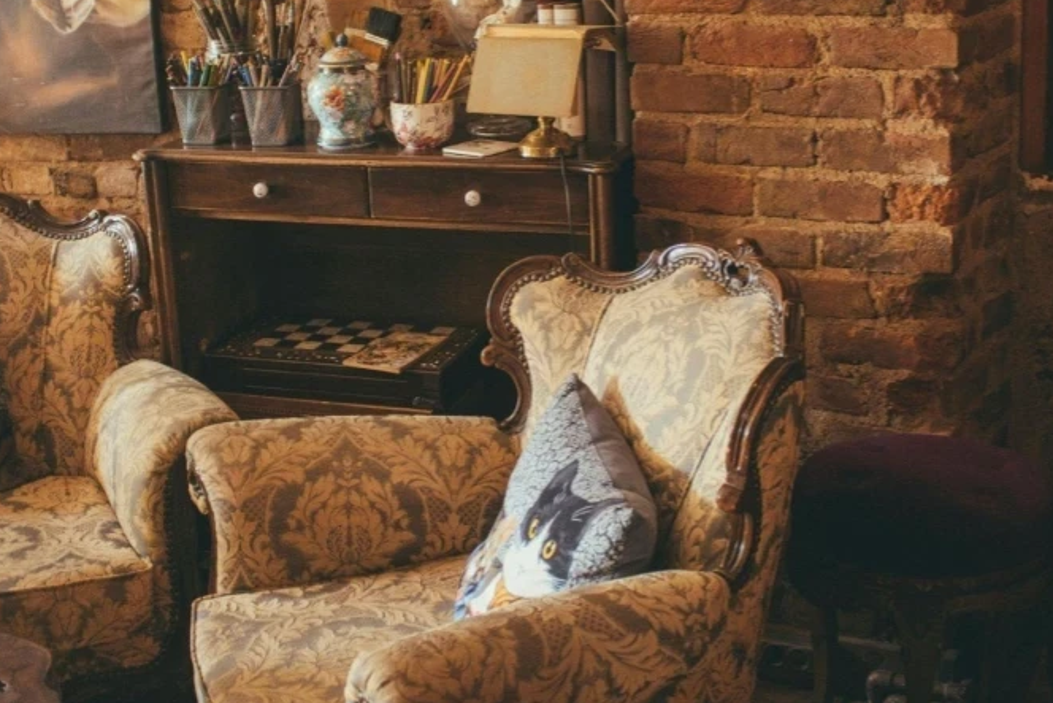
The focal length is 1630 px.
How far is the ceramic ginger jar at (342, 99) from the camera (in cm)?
313.3
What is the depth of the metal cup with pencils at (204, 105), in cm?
328.1
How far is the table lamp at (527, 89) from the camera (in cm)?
284.6
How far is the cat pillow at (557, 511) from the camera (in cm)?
222.3
